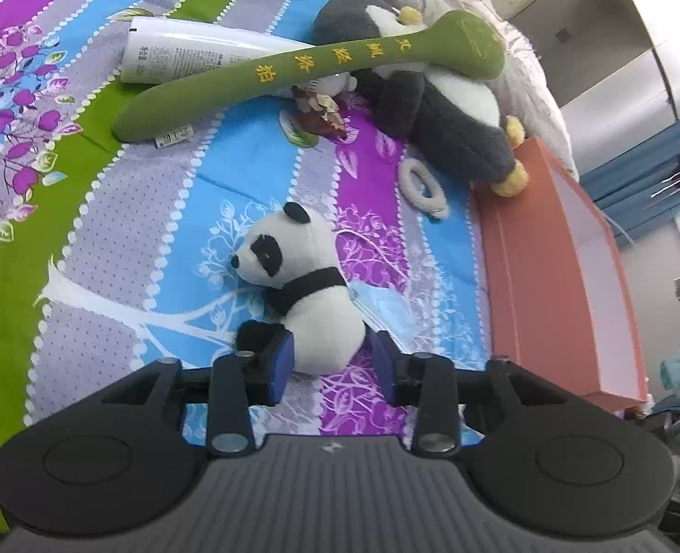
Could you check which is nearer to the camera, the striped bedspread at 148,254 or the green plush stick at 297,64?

the striped bedspread

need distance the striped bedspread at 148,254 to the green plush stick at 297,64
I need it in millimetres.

about 187 mm

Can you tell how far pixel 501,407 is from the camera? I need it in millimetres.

about 74 mm

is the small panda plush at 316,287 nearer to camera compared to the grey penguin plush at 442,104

yes

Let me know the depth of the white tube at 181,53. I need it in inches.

about 8 in

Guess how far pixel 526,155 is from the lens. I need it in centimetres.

about 40 cm

